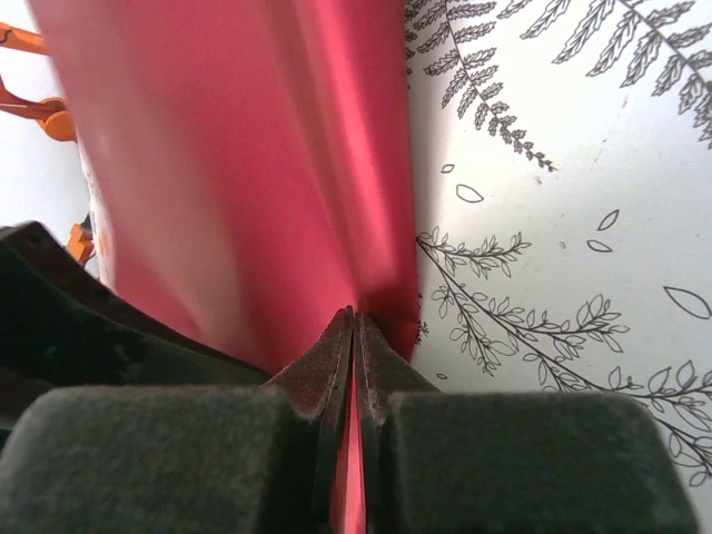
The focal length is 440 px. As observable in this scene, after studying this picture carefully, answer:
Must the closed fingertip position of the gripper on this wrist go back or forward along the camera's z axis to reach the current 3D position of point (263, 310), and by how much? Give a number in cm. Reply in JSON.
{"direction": "forward", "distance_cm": 4.2}

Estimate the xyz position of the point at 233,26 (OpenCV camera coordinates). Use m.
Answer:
(-0.046, -0.088, 0.159)

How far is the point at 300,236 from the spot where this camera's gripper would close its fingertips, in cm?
3.7

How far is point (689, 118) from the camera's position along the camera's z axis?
73 mm

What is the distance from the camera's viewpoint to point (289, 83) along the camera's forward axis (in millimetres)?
143

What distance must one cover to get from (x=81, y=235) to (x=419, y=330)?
0.724 meters

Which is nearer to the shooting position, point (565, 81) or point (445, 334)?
point (565, 81)

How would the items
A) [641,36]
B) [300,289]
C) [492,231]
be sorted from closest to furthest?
[641,36], [492,231], [300,289]

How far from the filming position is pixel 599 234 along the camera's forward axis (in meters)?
0.087

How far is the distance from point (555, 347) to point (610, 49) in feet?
0.202

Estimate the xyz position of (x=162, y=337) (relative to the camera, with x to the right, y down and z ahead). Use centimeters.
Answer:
(-8.0, 3.0, 17.9)

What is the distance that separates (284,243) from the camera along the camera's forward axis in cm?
16.8

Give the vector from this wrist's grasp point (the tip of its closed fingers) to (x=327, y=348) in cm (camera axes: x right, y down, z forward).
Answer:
(-0.6, 0.1, -4.2)

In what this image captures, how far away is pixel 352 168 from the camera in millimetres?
128

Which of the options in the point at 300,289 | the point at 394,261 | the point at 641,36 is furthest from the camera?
the point at 300,289

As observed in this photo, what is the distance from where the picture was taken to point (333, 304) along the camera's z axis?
0.156m

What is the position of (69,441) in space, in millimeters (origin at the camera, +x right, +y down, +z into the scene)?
(-22, 13, 32)

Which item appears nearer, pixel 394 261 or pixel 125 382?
pixel 394 261

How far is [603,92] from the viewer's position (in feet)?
0.271

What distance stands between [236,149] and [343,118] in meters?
0.071

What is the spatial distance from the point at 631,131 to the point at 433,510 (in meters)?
0.077

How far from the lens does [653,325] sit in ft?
0.270

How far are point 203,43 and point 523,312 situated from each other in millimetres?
163

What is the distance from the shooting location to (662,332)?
8.1 cm

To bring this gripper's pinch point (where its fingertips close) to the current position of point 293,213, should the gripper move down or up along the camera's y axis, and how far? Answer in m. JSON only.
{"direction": "up", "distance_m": 0.038}

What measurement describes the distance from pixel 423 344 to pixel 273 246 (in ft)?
0.245

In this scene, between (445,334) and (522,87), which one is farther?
(445,334)
